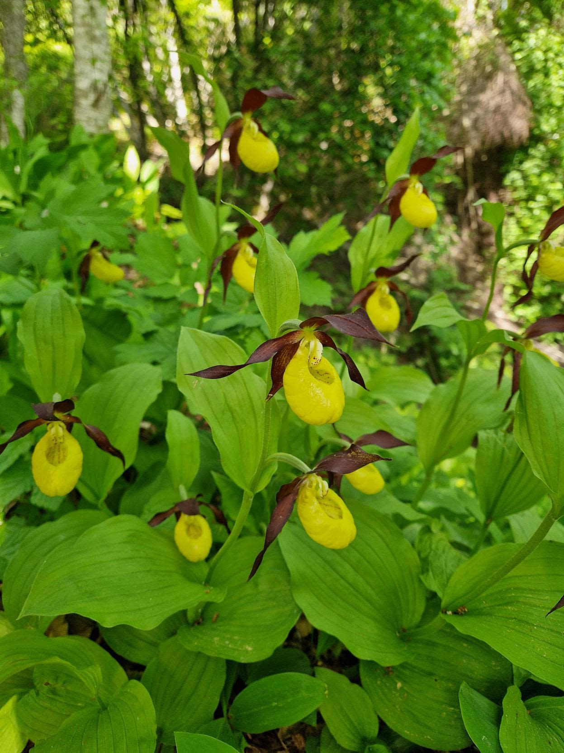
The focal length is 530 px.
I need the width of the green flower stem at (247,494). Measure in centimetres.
To grasp the green flower stem at (247,494), the gripper must open about 0.5 centimetres.
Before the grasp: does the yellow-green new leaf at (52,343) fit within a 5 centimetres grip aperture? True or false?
True
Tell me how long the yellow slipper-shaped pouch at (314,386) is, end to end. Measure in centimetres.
The physical length of the yellow slipper-shaped pouch at (314,386) comes to roughly 3.3 centimetres.
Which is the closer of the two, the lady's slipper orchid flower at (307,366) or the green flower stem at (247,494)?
Checking the lady's slipper orchid flower at (307,366) against the green flower stem at (247,494), the one with less depth is the lady's slipper orchid flower.
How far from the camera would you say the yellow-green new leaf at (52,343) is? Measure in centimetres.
Looking through the camera, the yellow-green new leaf at (52,343) is about 27.8 centimetres away.
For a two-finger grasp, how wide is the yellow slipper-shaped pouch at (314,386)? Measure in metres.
A gripper closing on the yellow slipper-shaped pouch at (314,386) needs an opening of about 0.023 metres.
